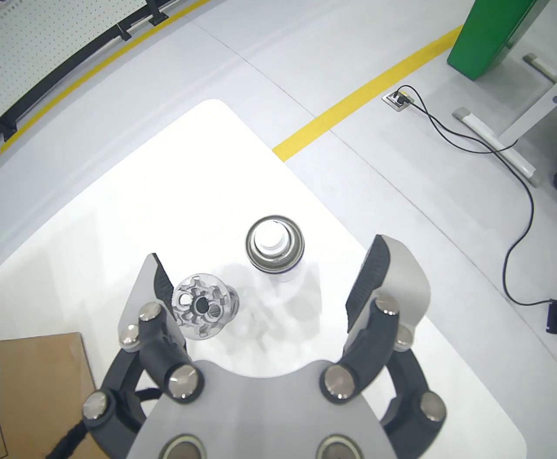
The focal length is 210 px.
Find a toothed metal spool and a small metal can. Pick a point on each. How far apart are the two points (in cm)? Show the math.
Toothed metal spool: at (204, 306), depth: about 18.7 cm
Small metal can: at (275, 247), depth: about 14.0 cm
Difference across the image: about 8.2 cm
Depth difference = 18.7 - 14.0 = 4.7 cm
Straight-line distance = sqrt(difference across the image^2 + depth difference^2) = sqrt(8.2^2 + 4.7^2) = 9.5 cm
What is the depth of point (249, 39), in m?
1.31
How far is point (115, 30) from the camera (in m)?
1.44
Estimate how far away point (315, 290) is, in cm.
22.9
